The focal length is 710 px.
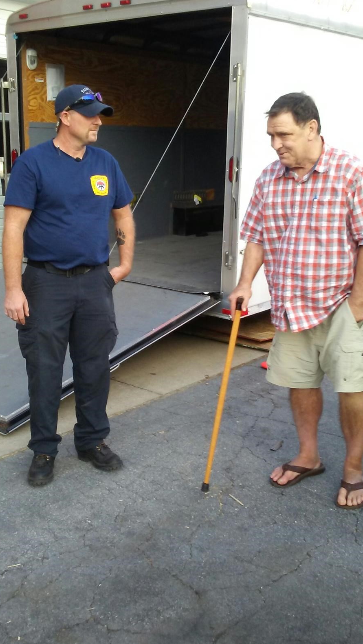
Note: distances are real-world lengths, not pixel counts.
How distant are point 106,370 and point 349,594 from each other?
71.0 inches

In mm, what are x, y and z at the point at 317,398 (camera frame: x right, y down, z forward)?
(742, 416, 3851)

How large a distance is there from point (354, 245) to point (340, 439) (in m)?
1.57

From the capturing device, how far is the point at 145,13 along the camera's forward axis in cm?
574

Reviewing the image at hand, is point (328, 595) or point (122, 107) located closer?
point (328, 595)

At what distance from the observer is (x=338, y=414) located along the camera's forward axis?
4576 millimetres

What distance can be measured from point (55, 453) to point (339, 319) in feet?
5.77

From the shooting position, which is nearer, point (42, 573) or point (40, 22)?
point (42, 573)

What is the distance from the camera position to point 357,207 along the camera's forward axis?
333cm

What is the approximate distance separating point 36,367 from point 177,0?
329 centimetres

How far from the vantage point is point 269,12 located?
211 inches

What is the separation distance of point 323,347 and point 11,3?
6.32 meters

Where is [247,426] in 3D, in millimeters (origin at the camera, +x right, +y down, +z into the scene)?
(443, 709, 4792)

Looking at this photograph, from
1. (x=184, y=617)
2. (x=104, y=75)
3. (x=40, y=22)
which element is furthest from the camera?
(x=104, y=75)

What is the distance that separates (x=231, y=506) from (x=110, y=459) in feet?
2.62

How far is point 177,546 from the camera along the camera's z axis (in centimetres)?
337

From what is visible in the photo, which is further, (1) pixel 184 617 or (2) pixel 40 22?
(2) pixel 40 22

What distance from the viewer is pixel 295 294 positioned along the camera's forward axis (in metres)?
3.54

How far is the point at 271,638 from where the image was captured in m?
2.76

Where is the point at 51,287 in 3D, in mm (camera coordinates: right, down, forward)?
(-689, -183, 3772)

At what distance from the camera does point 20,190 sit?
3.60 metres

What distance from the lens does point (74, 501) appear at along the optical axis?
149 inches

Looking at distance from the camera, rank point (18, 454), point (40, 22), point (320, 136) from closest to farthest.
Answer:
point (320, 136)
point (18, 454)
point (40, 22)
